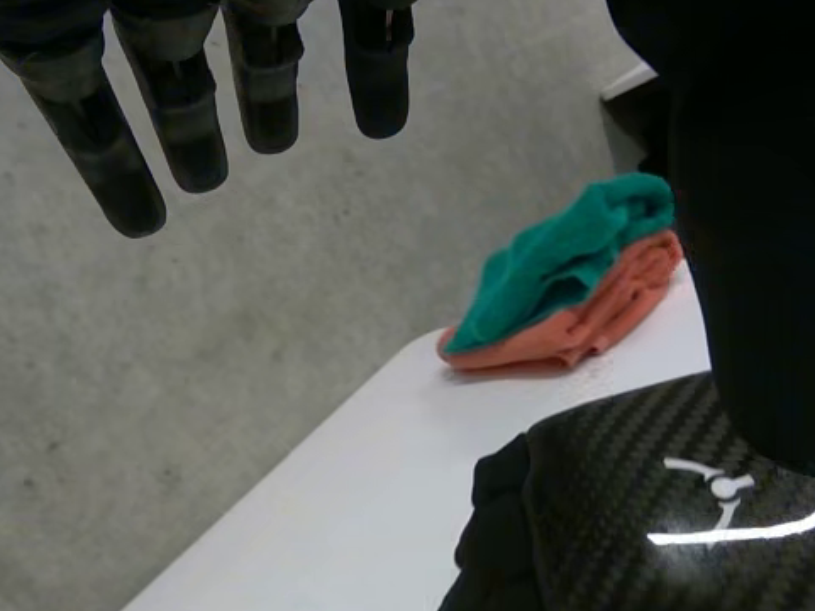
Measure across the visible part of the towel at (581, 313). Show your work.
Physical size ≈ 22.9 cm
Opposite edges: (463, 370), (673, 270)
Apparent size = √((673 - 463)² + (370 - 270)²) = 233 px
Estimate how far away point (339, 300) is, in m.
0.916
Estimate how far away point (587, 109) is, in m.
1.560
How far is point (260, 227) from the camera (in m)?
0.836
